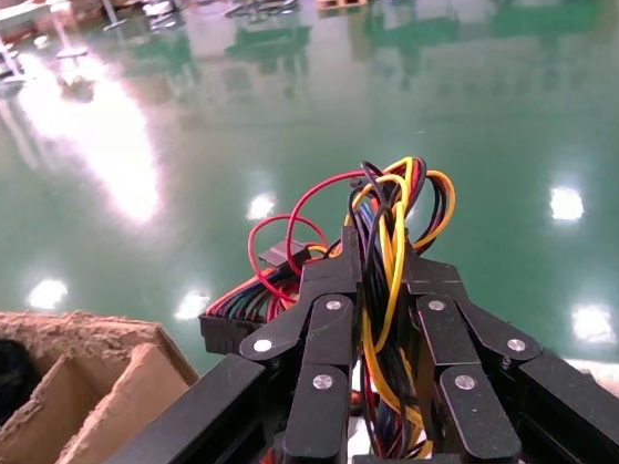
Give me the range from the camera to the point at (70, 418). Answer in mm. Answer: 368 millimeters.
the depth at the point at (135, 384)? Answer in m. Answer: 0.315 meters.
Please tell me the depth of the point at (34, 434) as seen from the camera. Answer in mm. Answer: 344 millimeters.
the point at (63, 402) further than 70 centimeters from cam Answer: No.
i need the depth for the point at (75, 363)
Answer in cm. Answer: 37.6 centimeters.
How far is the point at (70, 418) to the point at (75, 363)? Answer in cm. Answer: 3.9 centimeters.
